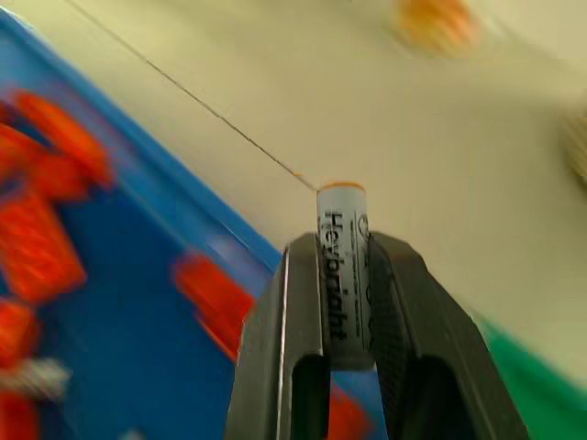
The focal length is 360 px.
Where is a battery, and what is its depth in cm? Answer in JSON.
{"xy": [341, 266], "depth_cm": 8.4}
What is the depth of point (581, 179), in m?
0.313
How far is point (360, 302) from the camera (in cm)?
8.1
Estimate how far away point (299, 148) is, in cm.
28.7
